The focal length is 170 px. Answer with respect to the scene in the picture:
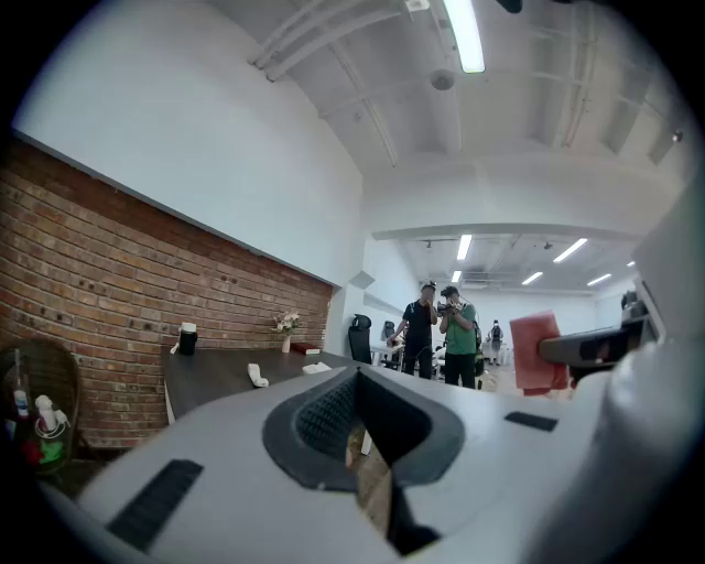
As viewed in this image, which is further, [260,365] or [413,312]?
[413,312]

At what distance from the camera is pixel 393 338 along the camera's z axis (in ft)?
7.527

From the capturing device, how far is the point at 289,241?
1170mm

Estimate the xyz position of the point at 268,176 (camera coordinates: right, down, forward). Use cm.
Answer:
(-60.8, -74.1, 95.3)

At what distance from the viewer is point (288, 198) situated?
1125 mm

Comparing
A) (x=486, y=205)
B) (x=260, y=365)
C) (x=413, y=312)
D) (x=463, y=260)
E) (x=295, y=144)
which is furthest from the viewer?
(x=463, y=260)

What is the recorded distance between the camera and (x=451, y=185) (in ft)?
5.216

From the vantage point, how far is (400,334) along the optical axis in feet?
8.573

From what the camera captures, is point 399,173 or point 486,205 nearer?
point 486,205

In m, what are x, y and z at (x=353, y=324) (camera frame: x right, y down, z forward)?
(-0.035, 0.480, 1.897)

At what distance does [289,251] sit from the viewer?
1.178m

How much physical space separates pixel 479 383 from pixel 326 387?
8.431 ft

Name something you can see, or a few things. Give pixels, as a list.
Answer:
- handset [257,376]

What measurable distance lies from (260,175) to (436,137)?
2.078 m

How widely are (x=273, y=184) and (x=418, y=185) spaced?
5.363ft

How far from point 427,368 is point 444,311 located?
2.779ft

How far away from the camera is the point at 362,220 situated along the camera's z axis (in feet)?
6.558

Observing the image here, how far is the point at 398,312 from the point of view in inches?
162.00
